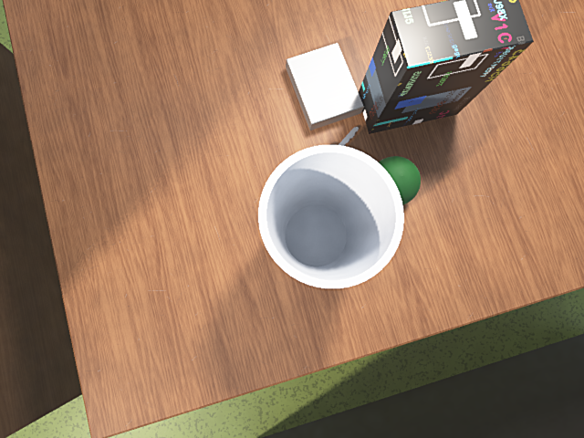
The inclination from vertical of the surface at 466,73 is 0°.
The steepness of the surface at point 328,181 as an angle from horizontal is 84°.
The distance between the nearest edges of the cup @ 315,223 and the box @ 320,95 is 0.07 metres.
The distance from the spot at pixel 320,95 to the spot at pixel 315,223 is 0.12 metres.
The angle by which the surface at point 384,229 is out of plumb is 5°.
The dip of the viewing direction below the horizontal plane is 81°.
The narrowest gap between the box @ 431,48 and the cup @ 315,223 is 0.07 metres.
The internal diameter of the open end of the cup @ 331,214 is 0.08 metres.
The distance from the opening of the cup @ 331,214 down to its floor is 0.12 metres.
